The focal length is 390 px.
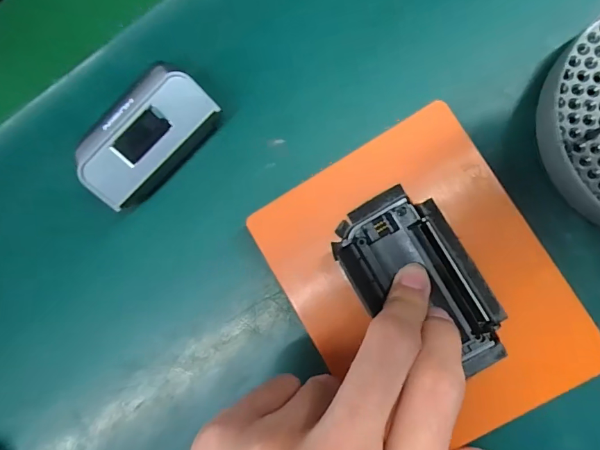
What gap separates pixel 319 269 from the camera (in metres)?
0.189

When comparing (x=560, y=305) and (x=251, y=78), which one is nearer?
(x=560, y=305)

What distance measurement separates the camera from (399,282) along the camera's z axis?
178 millimetres

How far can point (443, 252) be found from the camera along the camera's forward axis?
180 millimetres

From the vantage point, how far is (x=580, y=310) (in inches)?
6.71

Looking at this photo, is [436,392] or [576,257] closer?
[436,392]

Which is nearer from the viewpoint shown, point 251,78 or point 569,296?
point 569,296

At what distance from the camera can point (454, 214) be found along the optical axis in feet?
0.590

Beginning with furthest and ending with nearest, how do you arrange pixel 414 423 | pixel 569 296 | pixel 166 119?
pixel 166 119 > pixel 569 296 > pixel 414 423

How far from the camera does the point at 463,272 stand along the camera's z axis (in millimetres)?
178

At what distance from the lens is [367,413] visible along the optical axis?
0.403ft

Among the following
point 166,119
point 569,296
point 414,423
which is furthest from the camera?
point 166,119

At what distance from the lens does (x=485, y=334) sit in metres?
0.176

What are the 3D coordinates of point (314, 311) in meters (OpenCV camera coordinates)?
(0.007, 0.041, 0.187)

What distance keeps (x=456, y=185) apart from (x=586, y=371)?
9.6 centimetres

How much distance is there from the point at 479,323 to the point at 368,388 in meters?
0.077

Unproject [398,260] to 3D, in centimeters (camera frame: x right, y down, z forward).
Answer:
(4.6, 1.7, 18.3)

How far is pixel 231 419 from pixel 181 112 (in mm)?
141

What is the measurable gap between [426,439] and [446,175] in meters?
0.111

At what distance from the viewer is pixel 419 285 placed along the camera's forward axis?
17.5cm

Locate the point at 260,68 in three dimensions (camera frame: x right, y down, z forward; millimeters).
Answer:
(-21, -86, 216)

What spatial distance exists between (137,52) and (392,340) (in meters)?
0.198
